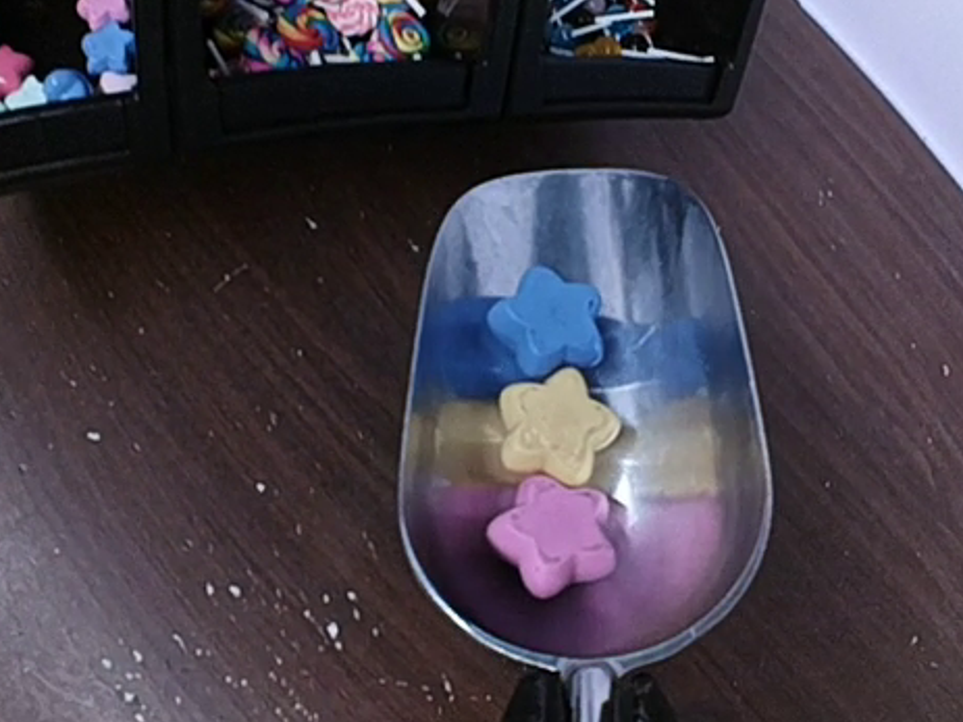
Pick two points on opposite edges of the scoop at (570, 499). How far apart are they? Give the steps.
True span ≈ 5.5 cm
Edge pixels: (400, 499), (770, 499)
Span in the image = 770 - 400 = 370 px
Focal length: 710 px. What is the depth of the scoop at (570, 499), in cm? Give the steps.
Depth = focal length · true span / span in the image = 710 · 5.5 / 370 = 10.6 cm
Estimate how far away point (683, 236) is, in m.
0.139
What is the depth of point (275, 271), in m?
0.283
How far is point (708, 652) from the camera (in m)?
0.291
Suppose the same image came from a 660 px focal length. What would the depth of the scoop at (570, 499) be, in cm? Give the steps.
Depth = focal length · true span / span in the image = 660 · 5.5 / 370 = 9.8 cm
